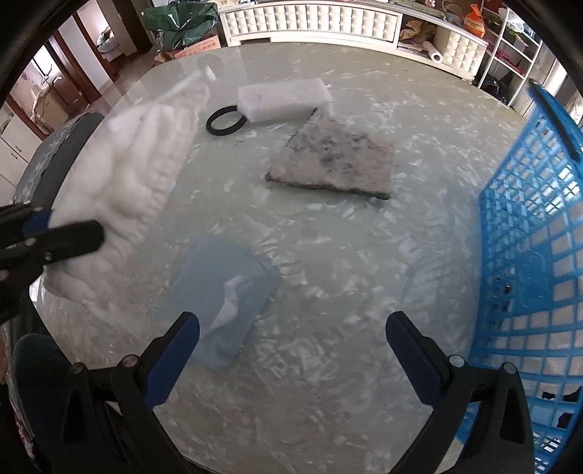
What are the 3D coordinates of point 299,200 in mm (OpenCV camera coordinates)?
(4, -34, 155)

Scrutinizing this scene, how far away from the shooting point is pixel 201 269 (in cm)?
14.6

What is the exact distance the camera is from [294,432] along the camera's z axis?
0.107m

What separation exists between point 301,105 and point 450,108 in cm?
19.4

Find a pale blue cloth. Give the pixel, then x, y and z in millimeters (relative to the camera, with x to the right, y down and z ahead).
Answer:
(222, 292), at (-46, 29, 140)

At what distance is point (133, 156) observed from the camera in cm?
8.3

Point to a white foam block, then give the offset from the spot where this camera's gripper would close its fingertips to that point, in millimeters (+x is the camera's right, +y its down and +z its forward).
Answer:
(282,98), offset (-11, -174, 43)

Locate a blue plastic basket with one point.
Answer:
(539, 255)

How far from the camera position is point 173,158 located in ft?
0.323

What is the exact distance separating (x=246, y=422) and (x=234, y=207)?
15.2cm

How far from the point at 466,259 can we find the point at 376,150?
4.51 inches

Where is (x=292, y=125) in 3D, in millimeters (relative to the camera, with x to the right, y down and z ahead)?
(0, -111, 181)

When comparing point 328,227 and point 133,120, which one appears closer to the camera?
point 133,120

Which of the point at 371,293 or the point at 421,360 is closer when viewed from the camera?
the point at 421,360

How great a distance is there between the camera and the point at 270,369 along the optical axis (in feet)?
0.402

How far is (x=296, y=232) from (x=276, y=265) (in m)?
0.026

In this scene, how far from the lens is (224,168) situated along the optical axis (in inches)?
6.73

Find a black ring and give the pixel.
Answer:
(226,122)

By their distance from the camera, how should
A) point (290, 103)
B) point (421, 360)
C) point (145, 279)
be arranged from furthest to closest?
point (290, 103) → point (145, 279) → point (421, 360)

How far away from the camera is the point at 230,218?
156 mm

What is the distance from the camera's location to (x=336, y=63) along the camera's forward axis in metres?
0.219
